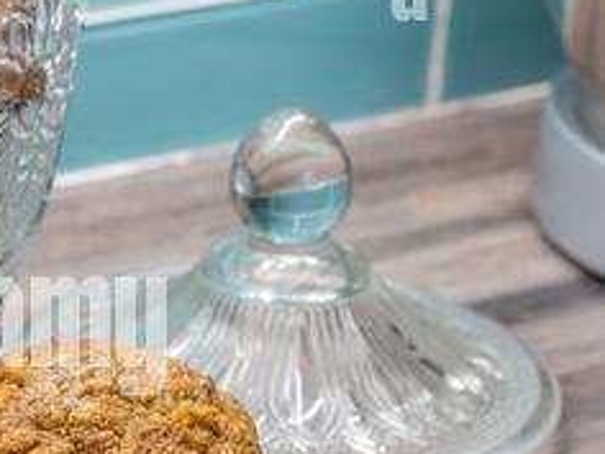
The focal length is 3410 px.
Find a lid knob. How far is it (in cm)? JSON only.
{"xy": [293, 180], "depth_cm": 77.8}
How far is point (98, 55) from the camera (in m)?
0.92
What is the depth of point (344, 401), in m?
0.78
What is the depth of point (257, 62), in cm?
94.0
